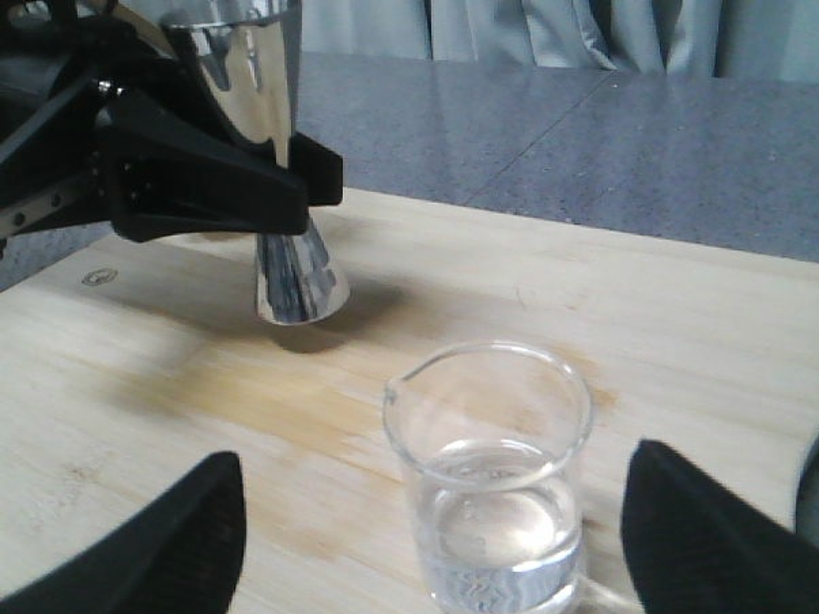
1. fingertips to the jigger, full move in tool frame pls
Options: 6.3 cm to the left, 7.4 cm down, 13.2 cm forward | 6.3 cm to the right, 7.4 cm down, 13.2 cm forward | 6.3 cm to the left, 7.4 cm up, 13.2 cm forward | 6.3 cm to the right, 7.4 cm up, 13.2 cm forward
6.3 cm to the left, 7.4 cm up, 13.2 cm forward
